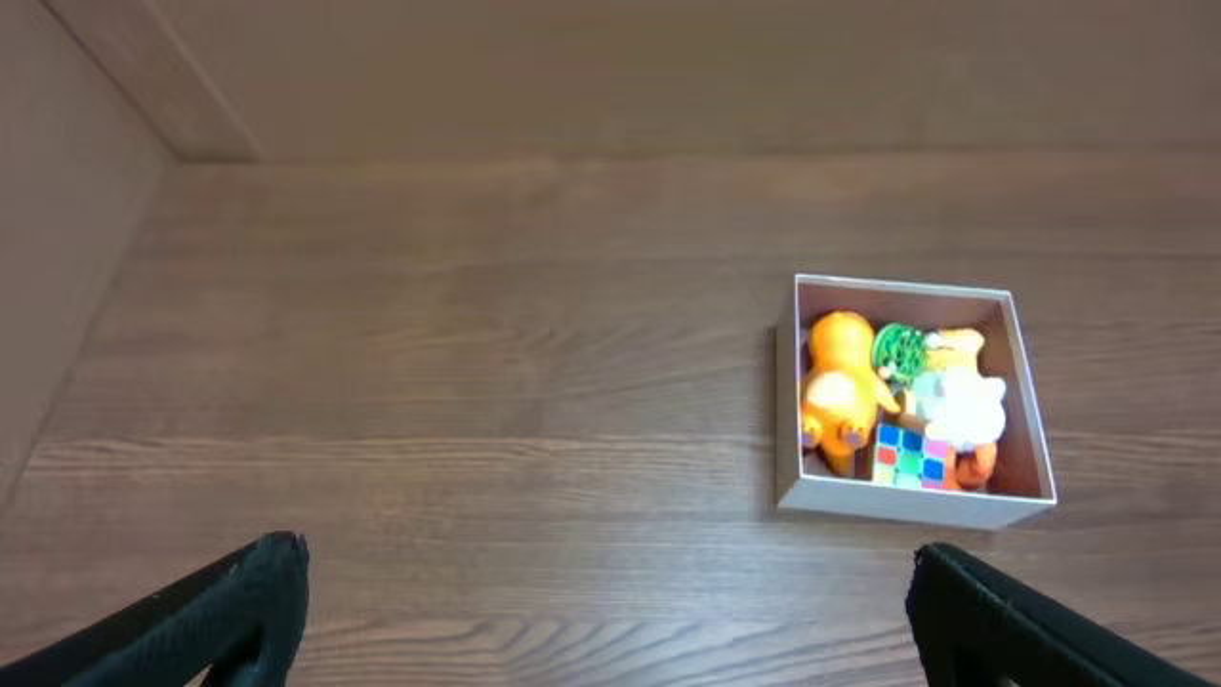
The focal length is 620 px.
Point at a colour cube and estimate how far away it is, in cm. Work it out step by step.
Pixel: (909, 457)
Opposite edges: (875, 453), (947, 463)
Size in pixels = √((947 − 875)² + (463 − 453)²) = 73 px
True size ≈ 5.9 cm
Depth = focal length × true size / size in pixels = 620 × 5.9 / 73 = 50.1 cm
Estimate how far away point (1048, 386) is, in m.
0.604
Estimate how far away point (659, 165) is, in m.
0.761
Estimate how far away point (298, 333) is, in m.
0.658
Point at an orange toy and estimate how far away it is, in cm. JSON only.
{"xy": [846, 392], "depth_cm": 53.2}
